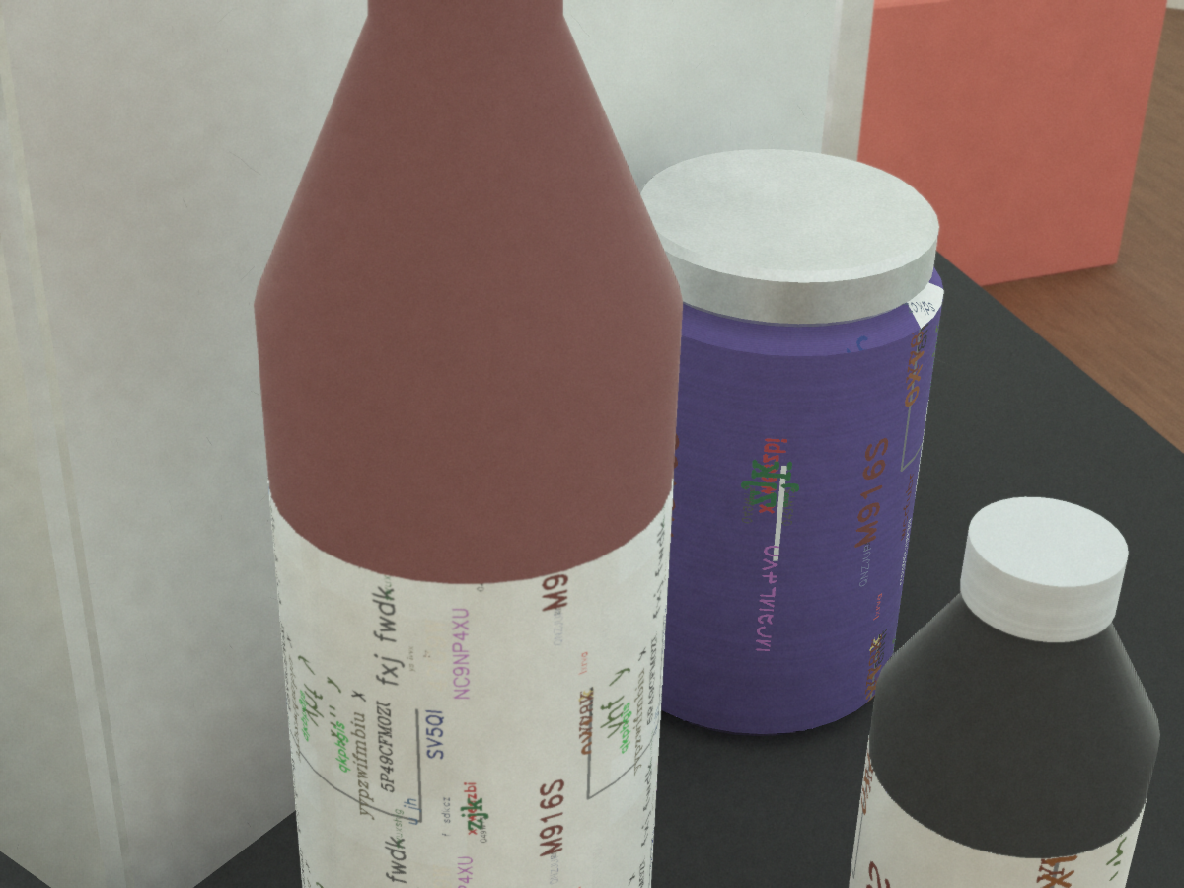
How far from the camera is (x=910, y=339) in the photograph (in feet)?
1.469

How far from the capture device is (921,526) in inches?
23.49

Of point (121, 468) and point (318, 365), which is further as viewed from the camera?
point (121, 468)

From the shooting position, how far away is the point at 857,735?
1.666 feet

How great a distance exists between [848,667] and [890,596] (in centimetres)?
2.3

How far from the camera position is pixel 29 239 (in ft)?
1.138

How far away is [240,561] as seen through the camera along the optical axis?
1.395ft

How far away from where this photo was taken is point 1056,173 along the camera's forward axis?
2.296 metres

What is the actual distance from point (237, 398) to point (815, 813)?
191 millimetres

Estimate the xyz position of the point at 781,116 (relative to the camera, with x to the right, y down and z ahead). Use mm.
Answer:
(58, -100, 559)

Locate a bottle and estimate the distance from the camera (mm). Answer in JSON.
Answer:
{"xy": [1012, 719], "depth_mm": 347}

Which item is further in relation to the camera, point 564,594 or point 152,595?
point 152,595

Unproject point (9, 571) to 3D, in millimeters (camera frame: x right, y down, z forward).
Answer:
(-127, 28, 396)

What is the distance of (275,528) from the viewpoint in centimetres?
33.5

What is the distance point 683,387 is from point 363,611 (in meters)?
0.151

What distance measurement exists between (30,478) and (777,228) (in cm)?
18.8

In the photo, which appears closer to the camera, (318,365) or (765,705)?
(318,365)

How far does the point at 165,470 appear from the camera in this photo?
395 millimetres
